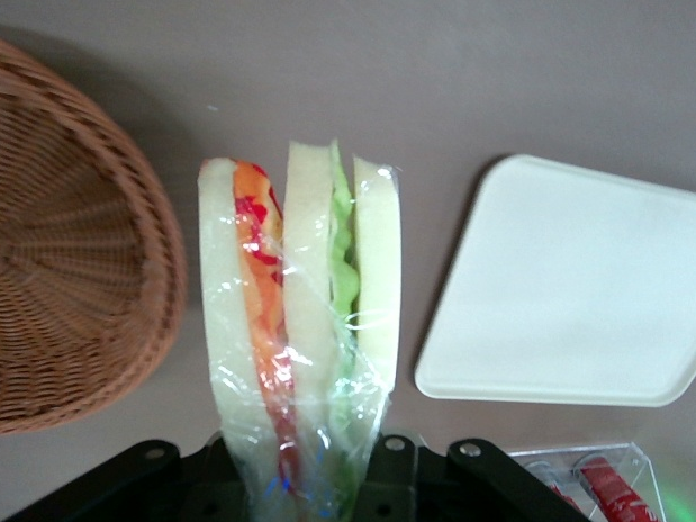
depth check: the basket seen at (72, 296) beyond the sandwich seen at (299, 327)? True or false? true
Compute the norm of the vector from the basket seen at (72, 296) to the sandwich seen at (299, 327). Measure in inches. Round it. 13 in
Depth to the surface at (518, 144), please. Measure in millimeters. 369 mm
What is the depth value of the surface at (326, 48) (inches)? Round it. 12 in
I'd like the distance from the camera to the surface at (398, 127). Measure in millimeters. 345 mm
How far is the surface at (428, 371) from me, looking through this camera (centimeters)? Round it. 45 cm
